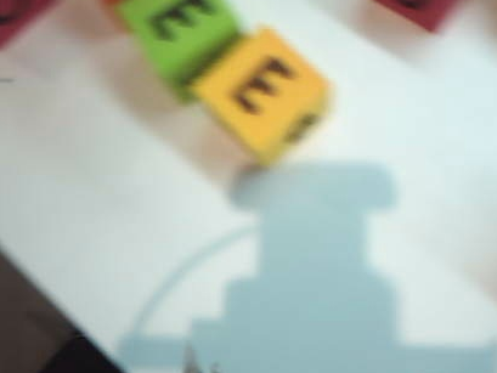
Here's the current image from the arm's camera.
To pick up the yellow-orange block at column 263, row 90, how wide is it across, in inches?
2.3 in

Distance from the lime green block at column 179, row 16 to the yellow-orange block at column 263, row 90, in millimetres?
62 mm

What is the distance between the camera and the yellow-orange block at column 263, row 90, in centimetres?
27.3 cm

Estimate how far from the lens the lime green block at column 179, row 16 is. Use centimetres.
28.9 cm

